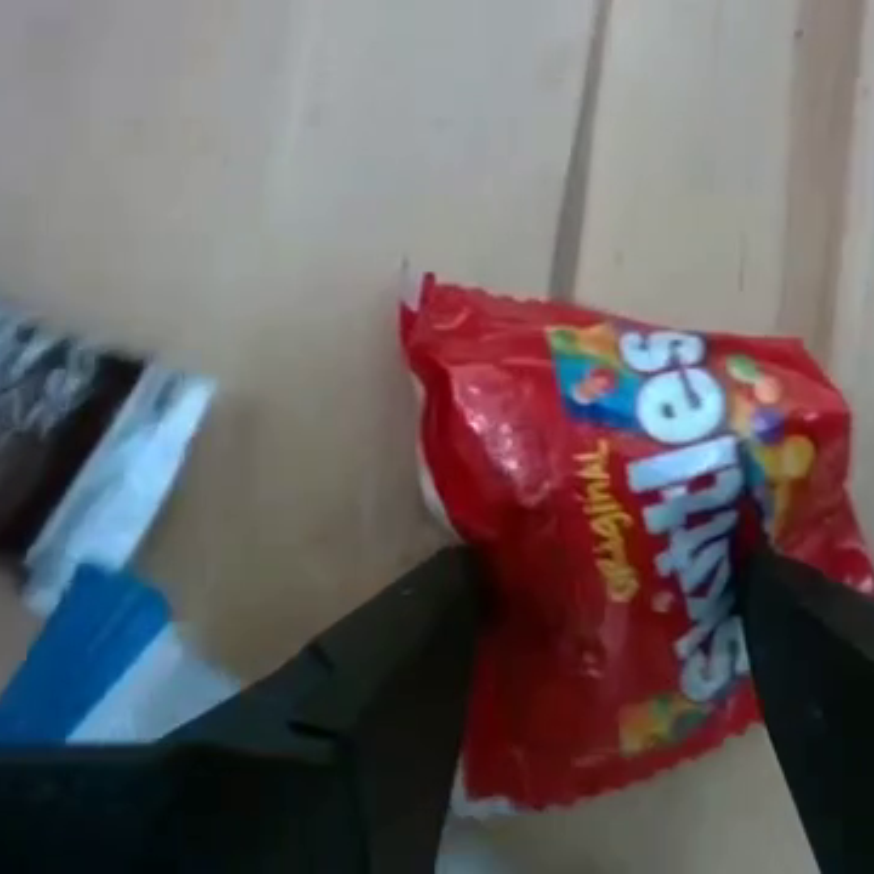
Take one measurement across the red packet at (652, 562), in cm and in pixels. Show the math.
Real size ≈ 5.7 cm
Edge pixels: (624, 318), (676, 764)
Apparent size = sqrt((676 - 624)^2 + (764 - 318)^2) = 449 px
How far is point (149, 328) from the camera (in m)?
0.092
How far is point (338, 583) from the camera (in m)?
0.097
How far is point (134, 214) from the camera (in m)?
0.092
